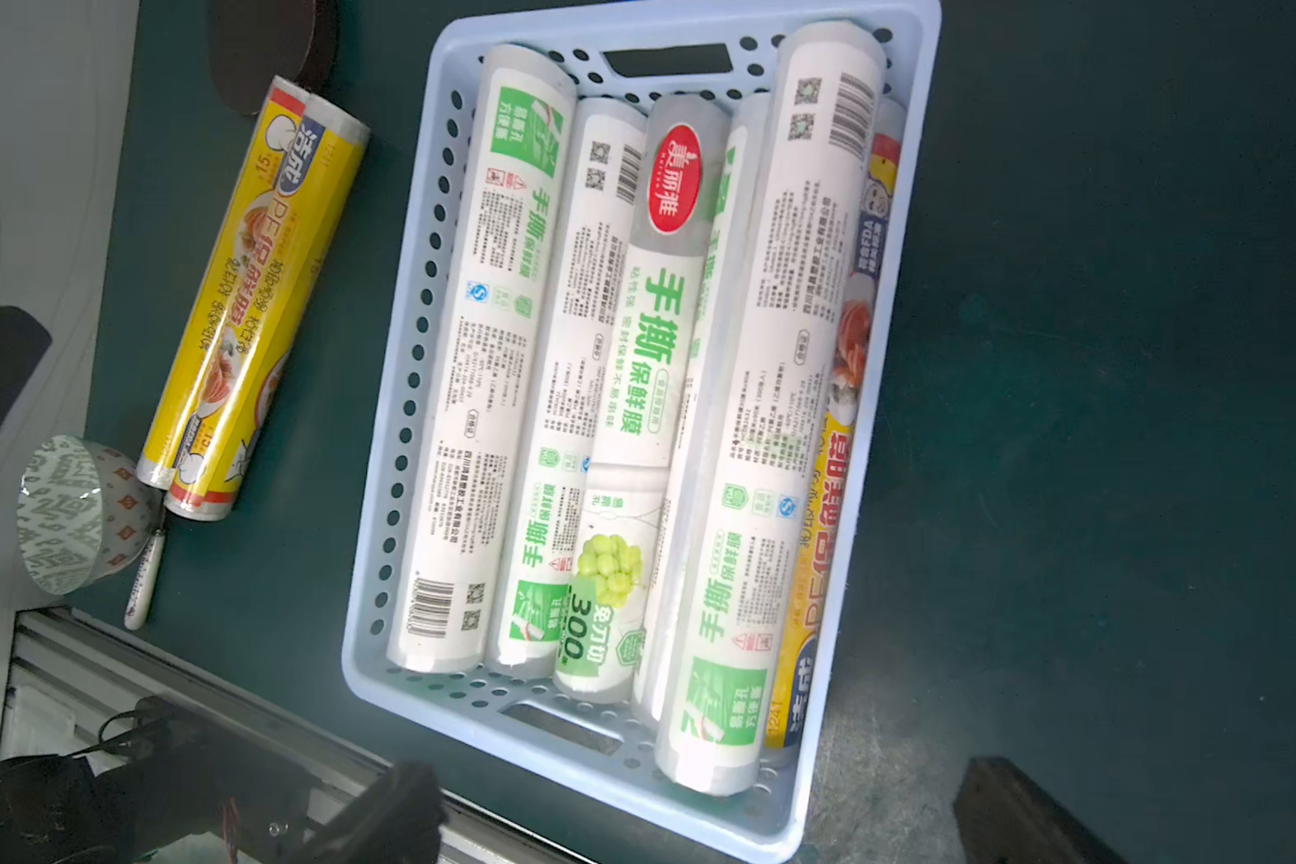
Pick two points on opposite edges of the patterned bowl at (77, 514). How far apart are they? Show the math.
Real size ≈ 12.0 cm
Edge pixels: (40, 586), (118, 451)
Size in pixels = sqrt((118 - 40)^2 + (586 - 451)^2) = 156 px
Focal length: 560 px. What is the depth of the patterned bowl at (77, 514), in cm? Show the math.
Distance from the camera = focal length * real size / size in pixels = 560 * 12.0 / 156 = 43.1 cm
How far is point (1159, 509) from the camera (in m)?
0.255
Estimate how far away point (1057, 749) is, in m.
0.265
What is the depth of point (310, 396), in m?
0.432
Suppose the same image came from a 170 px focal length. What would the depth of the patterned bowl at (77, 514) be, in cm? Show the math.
Distance from the camera = focal length * real size / size in pixels = 170 * 12.0 / 156 = 13.1 cm
